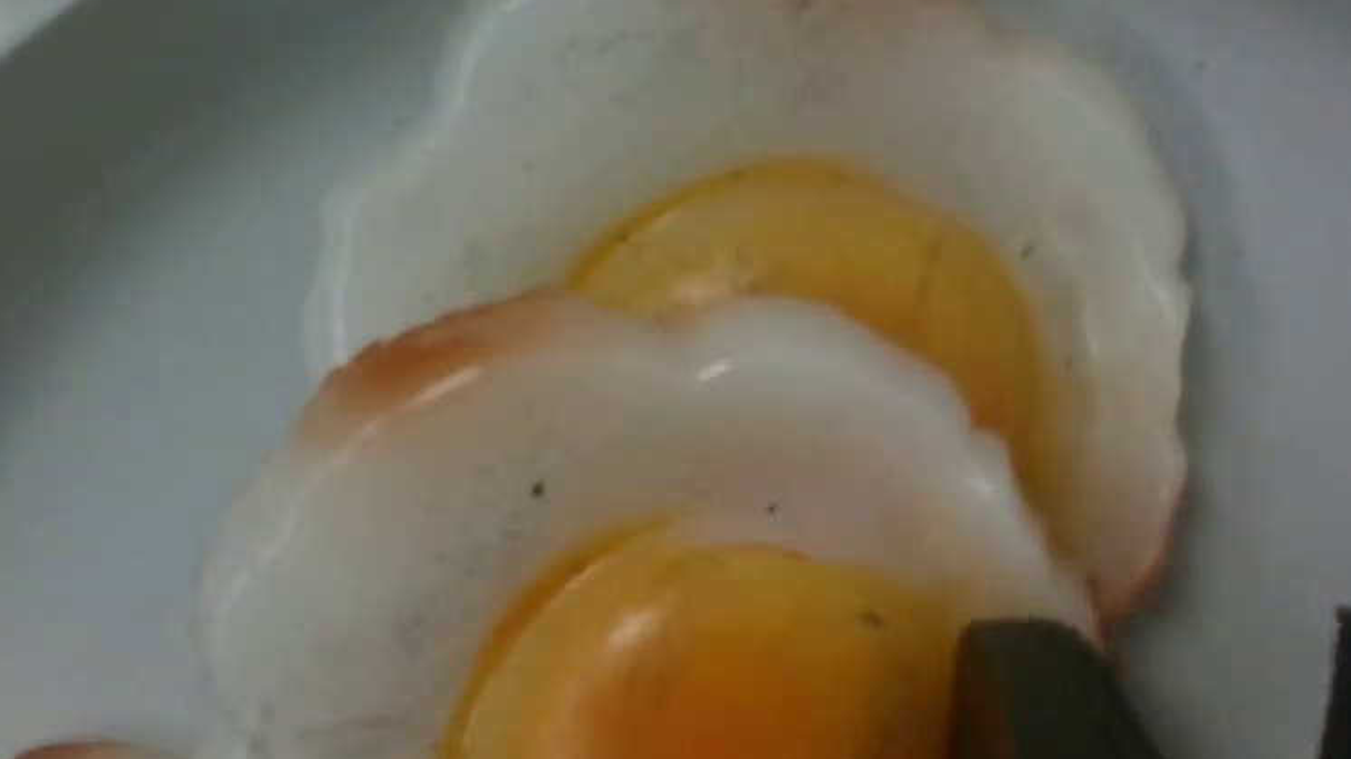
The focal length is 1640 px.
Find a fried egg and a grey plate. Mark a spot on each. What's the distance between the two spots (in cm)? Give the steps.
Fried egg: pixel (745, 116), depth ≈ 13.0 cm
Grey plate: pixel (20, 379), depth ≈ 14.4 cm
Gap in the image plane ≈ 6.5 cm
Depth gap = 14.4 - 13.0 = 1.4 cm
Distance = √(gap in the image plane² + depth gap²) = √(6.5² + 1.4²) = 6.6 cm
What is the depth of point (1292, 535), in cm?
13.7
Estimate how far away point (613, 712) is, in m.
0.121
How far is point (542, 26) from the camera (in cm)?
12.9
